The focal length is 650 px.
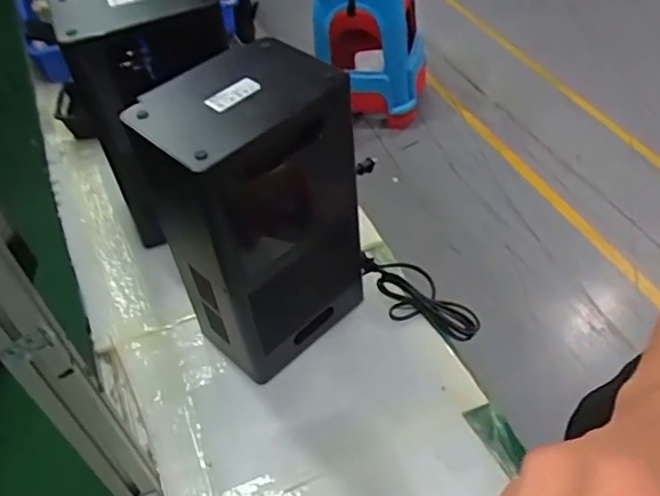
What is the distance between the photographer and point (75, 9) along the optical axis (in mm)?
842

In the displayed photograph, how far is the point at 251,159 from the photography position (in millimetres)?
610

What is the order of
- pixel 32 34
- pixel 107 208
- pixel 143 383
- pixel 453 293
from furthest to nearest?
pixel 453 293 → pixel 32 34 → pixel 107 208 → pixel 143 383

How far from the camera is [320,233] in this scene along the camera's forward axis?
30.62 inches

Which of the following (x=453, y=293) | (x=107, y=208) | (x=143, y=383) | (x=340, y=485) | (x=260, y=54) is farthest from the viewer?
(x=453, y=293)

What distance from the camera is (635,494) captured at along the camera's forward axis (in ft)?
0.611

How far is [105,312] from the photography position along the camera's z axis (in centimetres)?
89.2

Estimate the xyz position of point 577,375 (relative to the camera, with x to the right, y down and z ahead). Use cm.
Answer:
(64.2, 33.1, 167.8)

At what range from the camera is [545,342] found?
171.5 cm

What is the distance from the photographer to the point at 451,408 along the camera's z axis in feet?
2.551

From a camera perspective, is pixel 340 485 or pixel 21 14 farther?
pixel 21 14

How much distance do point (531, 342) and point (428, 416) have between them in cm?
103.2

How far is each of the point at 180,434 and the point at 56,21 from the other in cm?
56.2

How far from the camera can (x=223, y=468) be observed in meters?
0.736

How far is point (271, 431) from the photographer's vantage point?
76.3cm

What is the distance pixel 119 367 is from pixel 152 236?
8.35 inches

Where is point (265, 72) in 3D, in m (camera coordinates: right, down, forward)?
(-0.063, -0.172, 0.634)

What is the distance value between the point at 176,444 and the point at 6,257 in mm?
390

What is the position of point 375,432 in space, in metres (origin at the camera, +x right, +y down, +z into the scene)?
(0.053, 0.217, 0.760)

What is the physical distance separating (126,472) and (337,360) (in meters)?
0.289

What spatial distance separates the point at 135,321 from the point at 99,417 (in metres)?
0.312

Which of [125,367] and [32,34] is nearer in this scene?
[125,367]

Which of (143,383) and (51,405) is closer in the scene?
(51,405)
